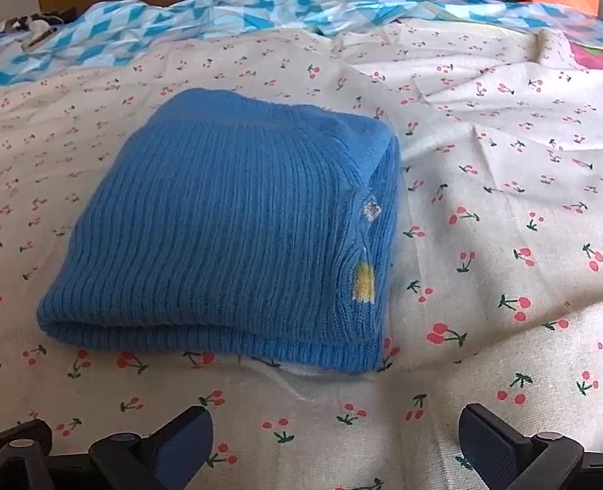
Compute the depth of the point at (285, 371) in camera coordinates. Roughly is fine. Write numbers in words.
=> two hundred three millimetres
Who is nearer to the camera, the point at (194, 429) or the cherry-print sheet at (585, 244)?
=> the point at (194, 429)
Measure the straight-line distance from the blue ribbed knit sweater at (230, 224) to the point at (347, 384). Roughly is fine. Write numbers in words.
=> ninety-three millimetres
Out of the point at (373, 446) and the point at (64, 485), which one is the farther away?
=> the point at (373, 446)
